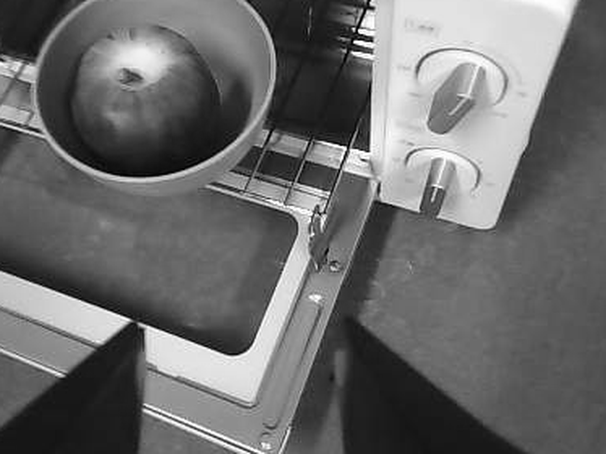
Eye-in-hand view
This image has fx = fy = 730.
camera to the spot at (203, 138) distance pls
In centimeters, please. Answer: 34.9 cm
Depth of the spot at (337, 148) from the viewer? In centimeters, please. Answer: 40.5 cm
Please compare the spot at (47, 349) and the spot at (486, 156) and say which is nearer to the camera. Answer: The spot at (486, 156)
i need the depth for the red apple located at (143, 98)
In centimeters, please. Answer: 32.5 cm
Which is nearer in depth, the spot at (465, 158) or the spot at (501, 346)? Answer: The spot at (465, 158)
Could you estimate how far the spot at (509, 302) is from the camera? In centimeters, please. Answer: 42.7 cm
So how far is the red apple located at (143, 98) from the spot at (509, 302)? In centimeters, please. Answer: 23.6 cm
